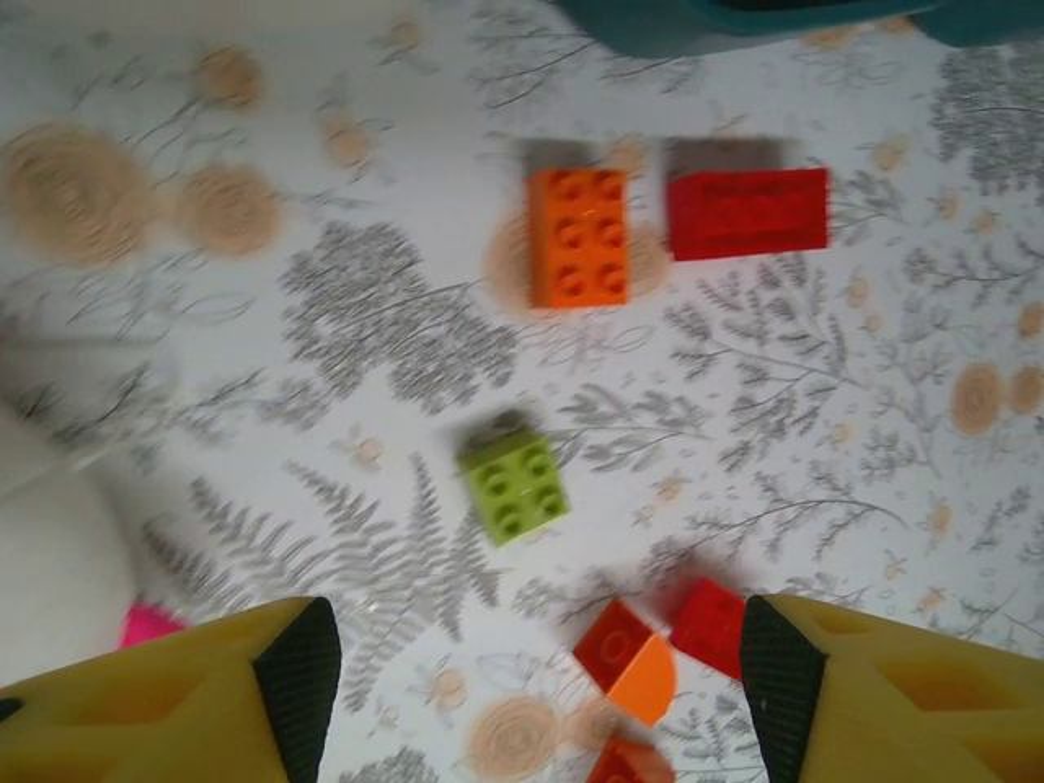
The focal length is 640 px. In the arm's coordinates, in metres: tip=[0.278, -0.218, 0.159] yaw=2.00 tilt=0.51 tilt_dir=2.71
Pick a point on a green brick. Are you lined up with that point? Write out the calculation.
Green brick: at (514, 480)
Spot straight below the gripper: (380, 444)
Error right in the picture: about 0.043 m
Error up in the picture: about -0.013 m
Picture right, in the arm's axes = (cos(yaw), sin(yaw)) = (cos(2.00), sin(2.00)) = (-0.416, 0.909)
Picture up, in the arm's axes = (-sin(yaw), cos(yaw)) = (-0.909, -0.416)
Move = error right * picture right + error up * picture up = 0.043 * (-0.416, 0.909) + (-0.013) * (-0.909, -0.416) = (-0.006, 0.044) m
Goal = tip + move = (0.278, -0.218) + (-0.006, 0.044) = (0.272, -0.174) m
Length of the move = sqrt((-0.006)^2 + 0.044^2) = 0.044 m
Lined up (within 0.02 m)? 0.044 >= 0.02, so no
